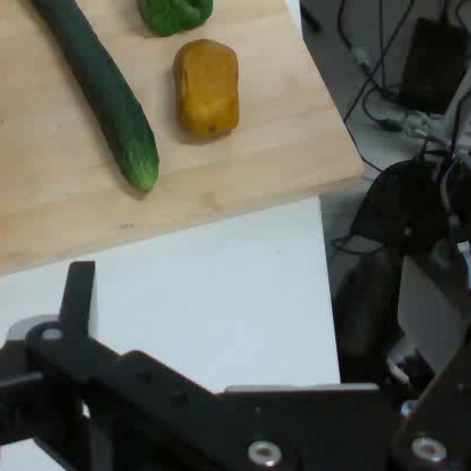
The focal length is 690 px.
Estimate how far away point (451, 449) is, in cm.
9.3
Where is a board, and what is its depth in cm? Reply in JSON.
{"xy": [57, 201], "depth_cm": 57.6}
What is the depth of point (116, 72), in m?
0.599
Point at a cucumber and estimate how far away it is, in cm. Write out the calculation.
Location: (118, 110)
Edge pixels: (69, 63), (102, 45)
Size in pixels = sqrt((102 - 69)**2 + (63 - 45)**2) = 38 px
True size ~ 3.4 cm
Distance from the camera = focal length * true size / size in pixels = 690 * 3.4 / 38 = 61.7 cm
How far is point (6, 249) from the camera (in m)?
0.556
